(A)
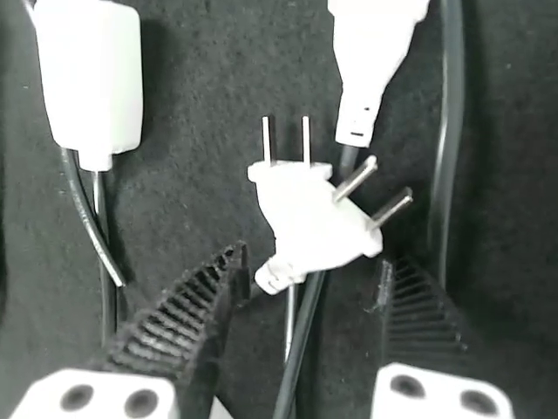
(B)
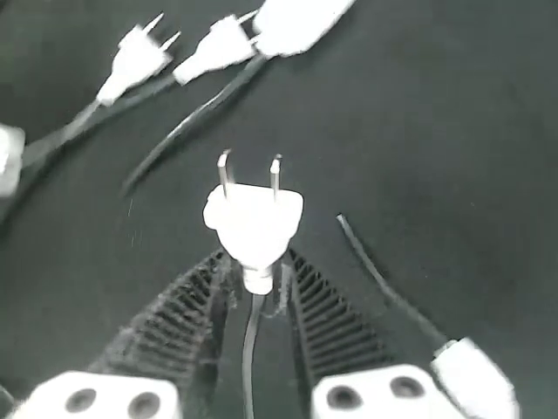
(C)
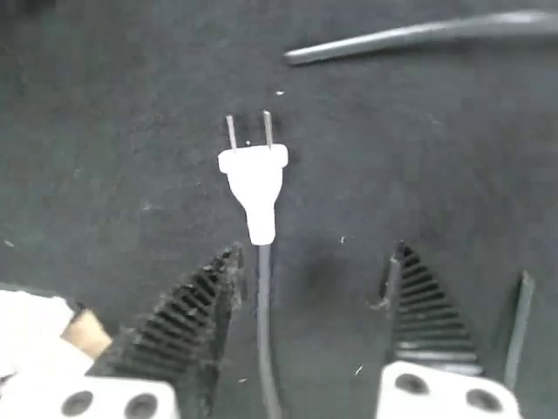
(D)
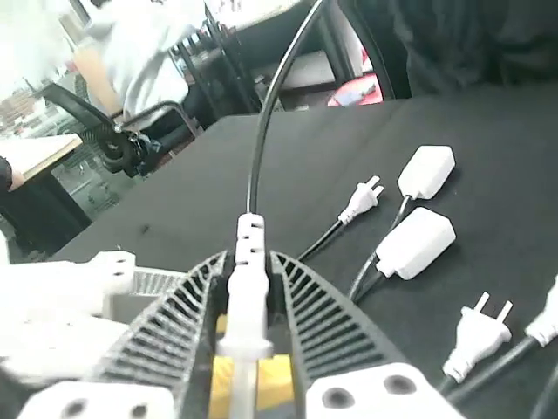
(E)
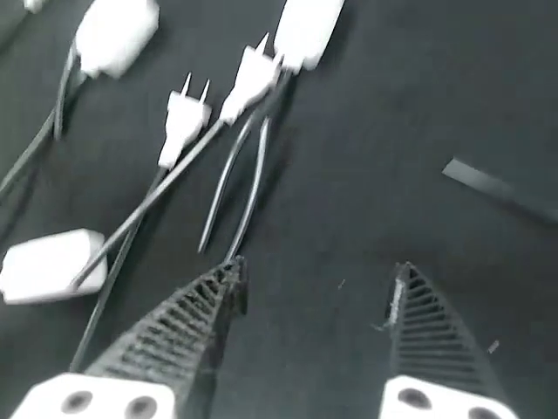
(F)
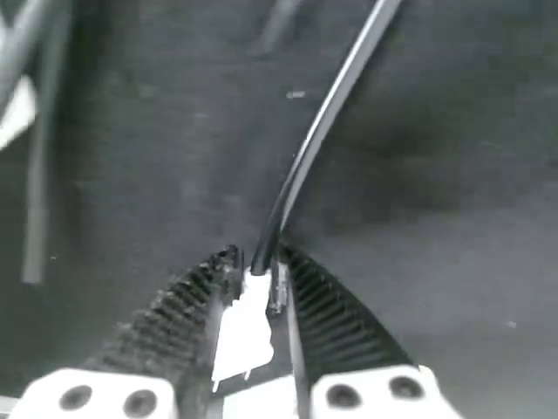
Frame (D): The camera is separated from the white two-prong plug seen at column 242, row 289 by 11.6 cm.
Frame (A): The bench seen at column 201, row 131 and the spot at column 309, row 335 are 7.6 cm apart.
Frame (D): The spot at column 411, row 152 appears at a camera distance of 38.6 cm.
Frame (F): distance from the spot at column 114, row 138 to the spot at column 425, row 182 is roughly 8.9 cm
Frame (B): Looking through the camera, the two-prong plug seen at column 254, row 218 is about 11.7 cm away.
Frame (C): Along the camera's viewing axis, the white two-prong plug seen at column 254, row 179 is 13.7 cm out.
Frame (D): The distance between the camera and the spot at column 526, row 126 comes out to 34.4 cm.
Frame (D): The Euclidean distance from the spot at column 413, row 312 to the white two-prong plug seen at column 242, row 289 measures 16.4 cm.
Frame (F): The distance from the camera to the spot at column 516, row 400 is 21.1 cm.
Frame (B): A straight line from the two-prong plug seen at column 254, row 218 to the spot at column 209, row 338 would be 3.7 cm long.
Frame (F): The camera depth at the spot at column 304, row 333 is 9.4 cm.
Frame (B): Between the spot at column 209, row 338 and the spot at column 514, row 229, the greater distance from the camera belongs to the spot at column 514, row 229.
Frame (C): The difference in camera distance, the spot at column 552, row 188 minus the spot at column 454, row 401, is 8.4 cm.
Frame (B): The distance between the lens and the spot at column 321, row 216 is 26.0 cm.
